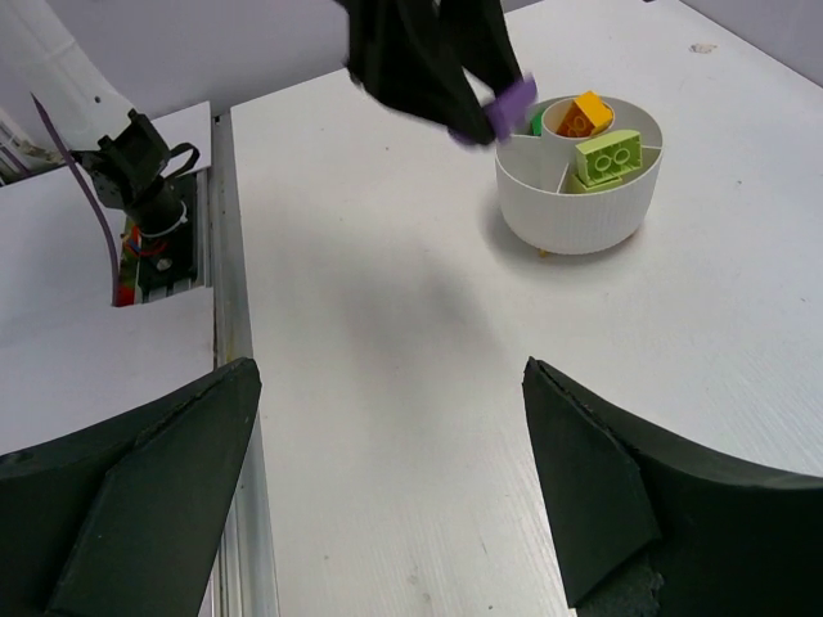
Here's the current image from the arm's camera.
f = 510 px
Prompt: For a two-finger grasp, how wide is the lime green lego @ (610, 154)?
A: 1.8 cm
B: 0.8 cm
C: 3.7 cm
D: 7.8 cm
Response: C

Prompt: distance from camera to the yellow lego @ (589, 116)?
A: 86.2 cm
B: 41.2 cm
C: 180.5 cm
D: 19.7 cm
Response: B

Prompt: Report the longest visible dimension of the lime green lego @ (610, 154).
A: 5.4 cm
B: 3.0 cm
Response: A

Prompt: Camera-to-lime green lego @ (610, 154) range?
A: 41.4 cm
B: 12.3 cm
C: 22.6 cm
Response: A

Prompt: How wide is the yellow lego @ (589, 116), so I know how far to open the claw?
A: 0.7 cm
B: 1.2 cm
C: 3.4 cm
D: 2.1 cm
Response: C

